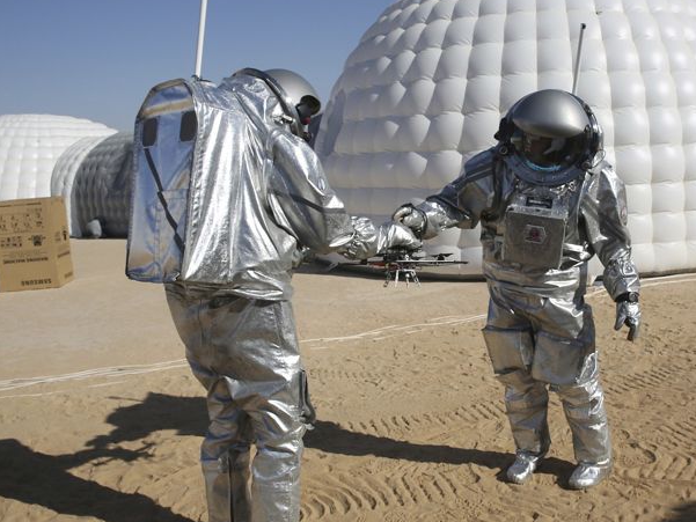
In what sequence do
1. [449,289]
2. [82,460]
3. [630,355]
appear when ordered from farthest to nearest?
[449,289], [630,355], [82,460]

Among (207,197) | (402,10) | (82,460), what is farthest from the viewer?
(402,10)

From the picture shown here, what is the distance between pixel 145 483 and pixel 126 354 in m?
2.80

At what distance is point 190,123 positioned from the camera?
112 inches

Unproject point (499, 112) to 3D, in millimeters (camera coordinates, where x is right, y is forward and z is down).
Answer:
(1877, 8559, -1833)

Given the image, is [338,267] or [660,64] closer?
[660,64]

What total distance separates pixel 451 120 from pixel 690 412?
5.30 m

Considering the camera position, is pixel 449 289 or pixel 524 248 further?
pixel 449 289

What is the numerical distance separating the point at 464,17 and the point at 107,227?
11266 millimetres

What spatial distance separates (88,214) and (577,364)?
16.1 m

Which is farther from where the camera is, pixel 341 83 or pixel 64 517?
pixel 341 83

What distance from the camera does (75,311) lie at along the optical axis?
865 centimetres

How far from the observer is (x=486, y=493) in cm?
350

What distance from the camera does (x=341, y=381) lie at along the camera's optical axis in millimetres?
5569

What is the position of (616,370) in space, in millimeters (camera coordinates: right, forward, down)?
(2072, 5256, 849)

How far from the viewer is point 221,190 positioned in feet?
9.16

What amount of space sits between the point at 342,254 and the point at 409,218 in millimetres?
533

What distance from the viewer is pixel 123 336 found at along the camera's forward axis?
23.9 feet

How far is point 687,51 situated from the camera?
8782 mm

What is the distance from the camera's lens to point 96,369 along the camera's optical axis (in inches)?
243

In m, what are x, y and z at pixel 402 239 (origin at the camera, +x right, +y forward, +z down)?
(0.25, 3.21, -0.10)

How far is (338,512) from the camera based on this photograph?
3.46m

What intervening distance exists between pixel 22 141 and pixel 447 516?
18.2 meters
